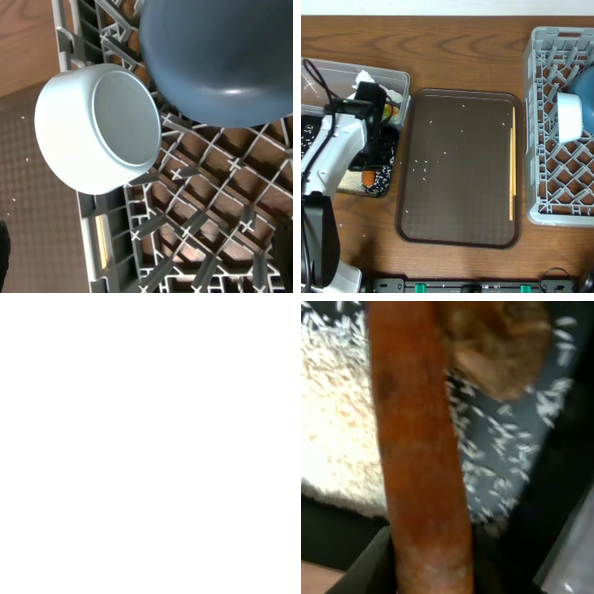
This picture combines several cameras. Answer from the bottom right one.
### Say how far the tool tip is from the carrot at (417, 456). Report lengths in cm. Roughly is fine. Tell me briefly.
The carrot at (417, 456) lies roughly 4 cm from the fingertips.

